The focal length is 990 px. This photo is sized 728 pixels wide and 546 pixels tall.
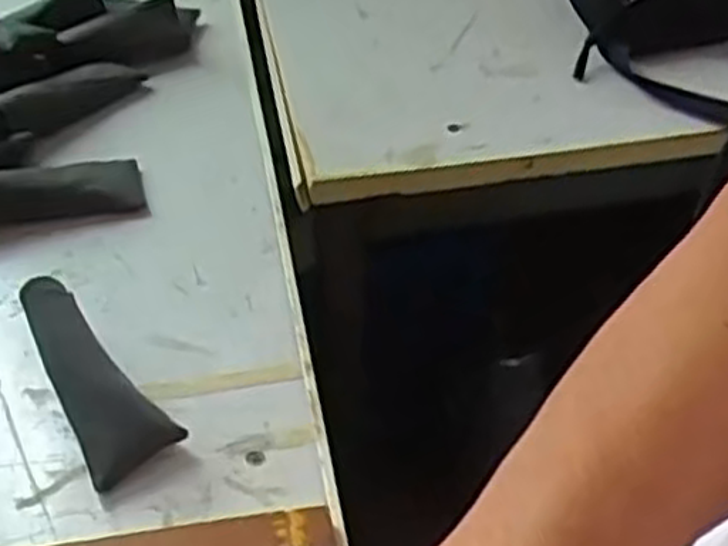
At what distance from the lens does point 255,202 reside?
1.763 feet

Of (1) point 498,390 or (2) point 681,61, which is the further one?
(1) point 498,390

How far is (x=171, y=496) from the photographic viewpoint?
1.325ft

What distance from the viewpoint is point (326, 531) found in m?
0.379

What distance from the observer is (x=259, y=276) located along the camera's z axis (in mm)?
501

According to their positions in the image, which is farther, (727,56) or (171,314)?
(727,56)

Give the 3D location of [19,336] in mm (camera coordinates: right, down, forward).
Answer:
(-167, 31, 472)

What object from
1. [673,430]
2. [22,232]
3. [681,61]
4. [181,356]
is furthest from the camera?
[681,61]

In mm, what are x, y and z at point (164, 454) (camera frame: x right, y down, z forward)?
(-84, 76, 414)

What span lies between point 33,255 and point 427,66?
270mm

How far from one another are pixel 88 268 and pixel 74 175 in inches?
2.47

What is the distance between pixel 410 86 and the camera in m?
0.626

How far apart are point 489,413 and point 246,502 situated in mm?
604

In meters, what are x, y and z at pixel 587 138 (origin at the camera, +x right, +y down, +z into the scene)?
(0.129, -0.077, 0.576)

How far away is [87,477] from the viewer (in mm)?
411

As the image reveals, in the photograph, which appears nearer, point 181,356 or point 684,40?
point 181,356

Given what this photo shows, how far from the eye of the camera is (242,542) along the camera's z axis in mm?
375

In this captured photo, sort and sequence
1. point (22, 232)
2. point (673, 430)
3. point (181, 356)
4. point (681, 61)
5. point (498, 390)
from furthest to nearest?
point (498, 390), point (681, 61), point (22, 232), point (181, 356), point (673, 430)

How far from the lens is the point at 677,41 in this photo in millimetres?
627

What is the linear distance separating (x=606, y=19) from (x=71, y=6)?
33.5cm

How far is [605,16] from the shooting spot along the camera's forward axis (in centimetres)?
62.5

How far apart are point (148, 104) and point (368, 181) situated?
0.157 meters

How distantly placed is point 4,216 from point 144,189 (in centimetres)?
7.6
